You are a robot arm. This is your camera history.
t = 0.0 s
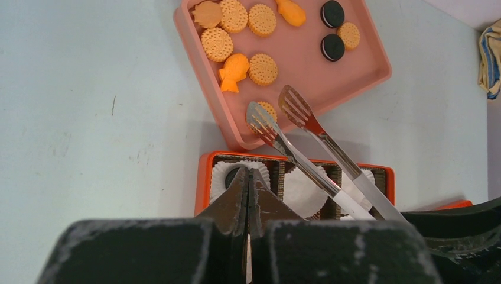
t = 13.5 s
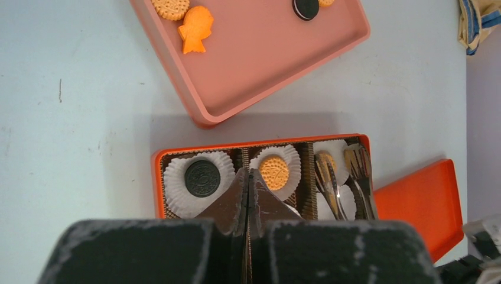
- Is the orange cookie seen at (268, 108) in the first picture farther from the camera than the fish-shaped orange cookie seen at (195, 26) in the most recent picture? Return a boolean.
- True
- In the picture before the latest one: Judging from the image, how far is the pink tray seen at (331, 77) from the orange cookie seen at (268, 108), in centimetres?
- 15.0 cm.
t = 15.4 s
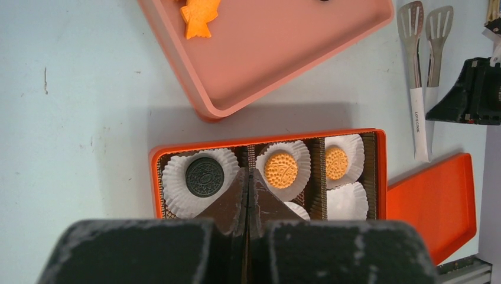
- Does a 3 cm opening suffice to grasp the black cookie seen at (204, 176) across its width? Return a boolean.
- False
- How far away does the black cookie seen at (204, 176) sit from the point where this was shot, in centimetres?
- 29.6 cm.
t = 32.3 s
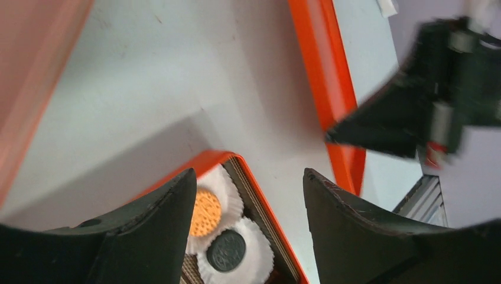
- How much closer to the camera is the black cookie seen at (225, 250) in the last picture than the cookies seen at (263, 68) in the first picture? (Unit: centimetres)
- 10.2 cm.
